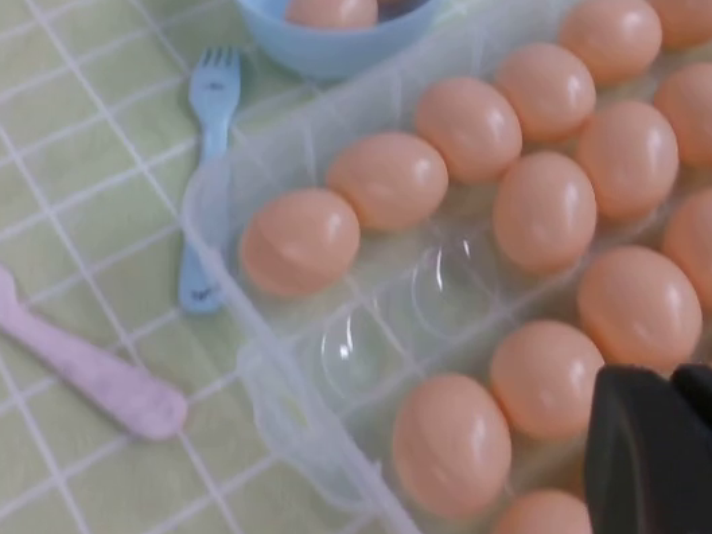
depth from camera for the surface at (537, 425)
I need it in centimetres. Approx. 29.9 cm
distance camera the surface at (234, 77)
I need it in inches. Approx. 16.1 in
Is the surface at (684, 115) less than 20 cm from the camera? Nope
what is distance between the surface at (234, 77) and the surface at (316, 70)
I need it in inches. Approx. 1.6 in
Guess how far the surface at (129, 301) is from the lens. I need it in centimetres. Approx. 35.9 cm
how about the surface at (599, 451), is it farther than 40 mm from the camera Yep
